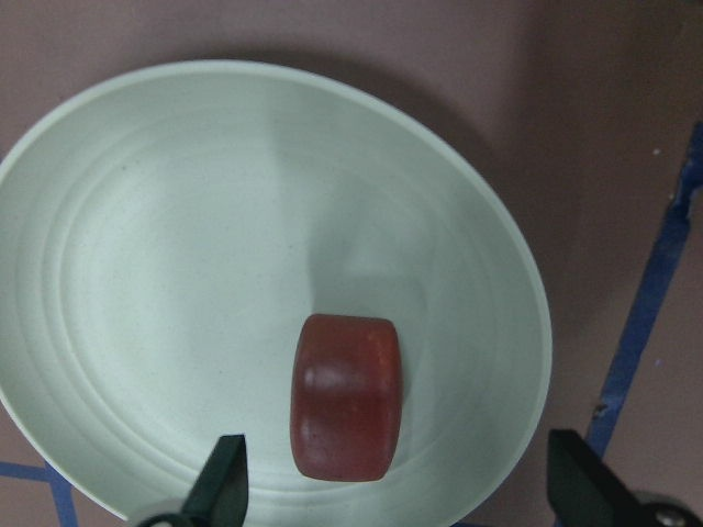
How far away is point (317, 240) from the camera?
0.178 metres

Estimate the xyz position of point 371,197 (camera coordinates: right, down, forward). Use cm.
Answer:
(0.6, -2.3, 16.8)

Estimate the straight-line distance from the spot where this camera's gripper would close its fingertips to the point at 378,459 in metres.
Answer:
0.010

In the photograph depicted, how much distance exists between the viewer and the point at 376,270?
0.180m

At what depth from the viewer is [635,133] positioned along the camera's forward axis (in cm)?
15.7

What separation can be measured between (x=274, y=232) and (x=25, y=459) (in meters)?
0.179

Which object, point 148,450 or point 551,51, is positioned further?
point 148,450

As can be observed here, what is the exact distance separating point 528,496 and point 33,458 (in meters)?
0.231

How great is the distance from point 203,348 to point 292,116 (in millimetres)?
100

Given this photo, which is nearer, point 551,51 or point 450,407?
point 551,51

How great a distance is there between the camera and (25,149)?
0.148m

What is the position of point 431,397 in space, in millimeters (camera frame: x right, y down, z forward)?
(30, 52, 199)

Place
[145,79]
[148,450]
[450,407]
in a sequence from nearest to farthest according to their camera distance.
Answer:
[145,79] < [450,407] < [148,450]

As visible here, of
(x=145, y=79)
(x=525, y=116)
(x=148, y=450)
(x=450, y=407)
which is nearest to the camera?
(x=145, y=79)

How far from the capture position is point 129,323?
19.8 centimetres

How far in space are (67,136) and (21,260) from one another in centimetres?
5.6

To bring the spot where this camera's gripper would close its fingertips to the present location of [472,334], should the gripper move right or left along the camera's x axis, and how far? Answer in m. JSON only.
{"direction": "right", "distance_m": 0.030}

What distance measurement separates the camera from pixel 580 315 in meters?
0.185

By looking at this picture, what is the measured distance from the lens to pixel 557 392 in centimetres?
20.0

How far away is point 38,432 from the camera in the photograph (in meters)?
0.198

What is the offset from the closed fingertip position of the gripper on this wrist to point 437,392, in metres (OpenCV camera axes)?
(0.020, -0.008, 0.038)

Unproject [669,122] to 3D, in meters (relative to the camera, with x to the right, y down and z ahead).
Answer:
(0.096, -0.044, 0.155)

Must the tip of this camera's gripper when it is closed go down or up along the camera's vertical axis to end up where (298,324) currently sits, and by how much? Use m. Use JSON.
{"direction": "up", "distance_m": 0.035}

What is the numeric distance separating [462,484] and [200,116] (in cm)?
16.1

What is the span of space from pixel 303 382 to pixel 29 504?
0.196 m

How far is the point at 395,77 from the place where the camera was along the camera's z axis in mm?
157

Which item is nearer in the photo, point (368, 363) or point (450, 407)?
point (368, 363)
